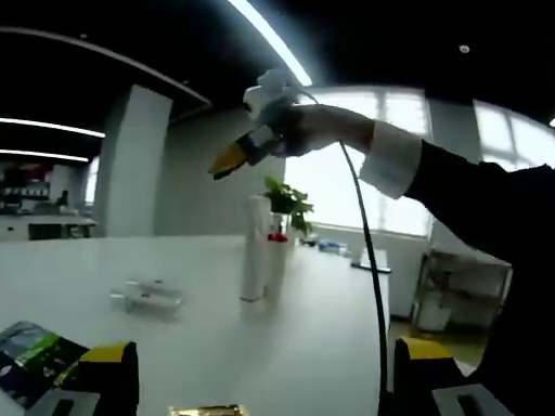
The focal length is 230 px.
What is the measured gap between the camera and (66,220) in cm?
170.5

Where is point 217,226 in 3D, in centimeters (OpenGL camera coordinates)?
(-85.8, -26.3, -320.1)

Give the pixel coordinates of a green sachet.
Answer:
(18, 352)

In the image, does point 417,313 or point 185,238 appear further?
point 417,313

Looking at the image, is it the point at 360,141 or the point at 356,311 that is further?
the point at 356,311

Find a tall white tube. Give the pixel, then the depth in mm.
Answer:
[254, 249], 322 mm

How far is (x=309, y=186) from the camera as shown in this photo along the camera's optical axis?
2.691 meters

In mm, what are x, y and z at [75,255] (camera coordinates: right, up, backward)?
(-606, -119, -481)

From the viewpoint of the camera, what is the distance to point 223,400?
5.47 inches

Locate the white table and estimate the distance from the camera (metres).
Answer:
(317, 345), 0.259 metres

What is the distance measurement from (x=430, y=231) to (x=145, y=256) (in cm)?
246.9

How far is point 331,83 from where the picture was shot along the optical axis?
267.5cm

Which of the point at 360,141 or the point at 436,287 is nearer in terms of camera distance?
the point at 360,141

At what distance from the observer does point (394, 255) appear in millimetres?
2183

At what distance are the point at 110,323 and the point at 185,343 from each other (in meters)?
0.114

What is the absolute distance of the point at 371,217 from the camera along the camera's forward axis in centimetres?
236.8

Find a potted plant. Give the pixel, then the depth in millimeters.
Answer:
(284, 198), 1150 millimeters

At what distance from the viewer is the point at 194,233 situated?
338.5 cm

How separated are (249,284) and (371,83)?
9.798 ft

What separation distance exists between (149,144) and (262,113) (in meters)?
3.169

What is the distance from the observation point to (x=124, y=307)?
0.888 ft
